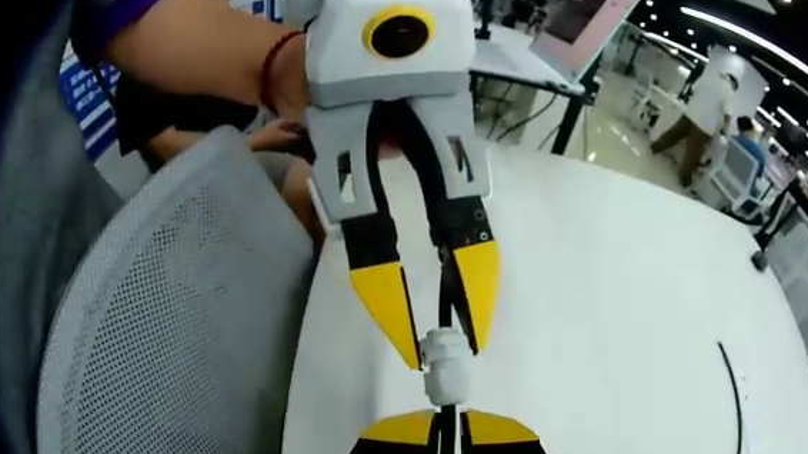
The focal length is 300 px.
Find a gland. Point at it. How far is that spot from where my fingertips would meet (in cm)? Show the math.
Where the fingertips would meet: at (447, 404), depth ≈ 12.5 cm
Gland: at (443, 363), depth ≈ 11.9 cm
Ahead = object depth - fingertip depth = 11.9 - 12.5 = -0.6 cm
Right of the fingertips ≈ -0.2 cm
Down from the fingertips ≈ -2.2 cm
Straight-line distance = √(ahead² + right² + down²) = √((-0.6)² + (-0.2)² + (-2.2)²) = 2.3 cm
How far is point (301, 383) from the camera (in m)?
0.220
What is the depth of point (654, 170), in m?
2.634
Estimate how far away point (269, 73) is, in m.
0.153
